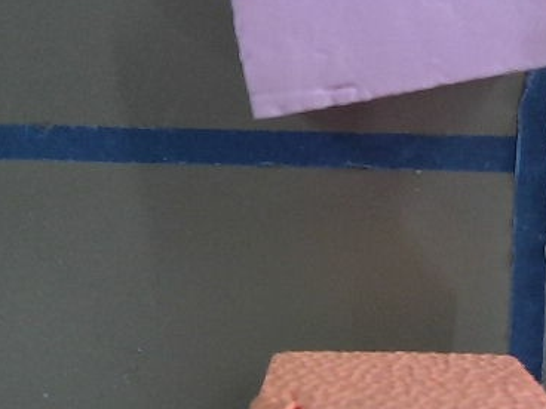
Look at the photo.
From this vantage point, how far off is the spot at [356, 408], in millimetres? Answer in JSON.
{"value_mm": 125}
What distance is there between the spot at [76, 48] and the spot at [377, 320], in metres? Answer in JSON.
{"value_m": 0.109}
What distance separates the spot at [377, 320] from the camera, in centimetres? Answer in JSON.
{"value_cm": 18.9}
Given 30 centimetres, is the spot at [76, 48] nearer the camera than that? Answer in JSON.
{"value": true}
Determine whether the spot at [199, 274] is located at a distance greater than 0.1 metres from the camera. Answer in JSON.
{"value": true}
